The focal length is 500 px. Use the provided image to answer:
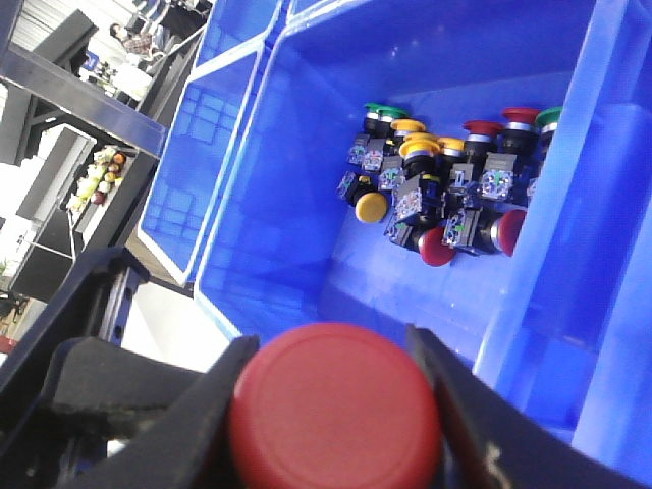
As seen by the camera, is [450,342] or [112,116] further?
[112,116]

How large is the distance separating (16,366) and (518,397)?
0.188m

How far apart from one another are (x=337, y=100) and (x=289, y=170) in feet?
0.344

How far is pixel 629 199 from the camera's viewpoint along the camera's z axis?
216mm

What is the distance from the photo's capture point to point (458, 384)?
87mm

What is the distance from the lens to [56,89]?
0.899 m

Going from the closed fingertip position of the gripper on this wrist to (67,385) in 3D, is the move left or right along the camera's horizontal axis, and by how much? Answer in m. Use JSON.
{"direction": "left", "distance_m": 0.068}

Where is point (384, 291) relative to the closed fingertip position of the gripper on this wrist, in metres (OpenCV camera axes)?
(0.063, 0.031, 0.420)

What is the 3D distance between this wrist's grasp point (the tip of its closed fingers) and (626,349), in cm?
11.1

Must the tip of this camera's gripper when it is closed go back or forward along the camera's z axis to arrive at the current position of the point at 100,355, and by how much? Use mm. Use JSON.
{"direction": "forward", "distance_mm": 19}

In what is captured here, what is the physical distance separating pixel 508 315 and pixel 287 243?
41.4 cm

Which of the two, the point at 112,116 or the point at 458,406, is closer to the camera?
the point at 458,406

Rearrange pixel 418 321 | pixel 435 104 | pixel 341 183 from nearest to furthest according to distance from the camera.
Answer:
pixel 418 321
pixel 435 104
pixel 341 183

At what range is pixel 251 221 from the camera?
582 mm

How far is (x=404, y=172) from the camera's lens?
48.1 cm

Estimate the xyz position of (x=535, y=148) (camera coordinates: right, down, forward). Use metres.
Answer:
(0.171, -0.068, 0.405)

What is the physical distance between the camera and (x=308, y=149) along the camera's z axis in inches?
23.64

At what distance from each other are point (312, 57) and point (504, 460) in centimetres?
55.8

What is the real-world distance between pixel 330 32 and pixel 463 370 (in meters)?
0.465

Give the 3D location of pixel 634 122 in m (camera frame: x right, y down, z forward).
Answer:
(0.130, -0.046, 0.211)

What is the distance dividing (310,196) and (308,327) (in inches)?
20.54

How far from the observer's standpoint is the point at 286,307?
23.93 inches

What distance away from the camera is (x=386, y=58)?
1.679 feet

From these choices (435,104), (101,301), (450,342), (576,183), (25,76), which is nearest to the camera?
(101,301)

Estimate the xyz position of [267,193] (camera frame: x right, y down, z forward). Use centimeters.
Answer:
(-6.5, -4.7, 58.5)

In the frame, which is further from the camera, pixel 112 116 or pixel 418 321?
pixel 112 116

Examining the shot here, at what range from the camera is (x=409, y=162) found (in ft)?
1.554
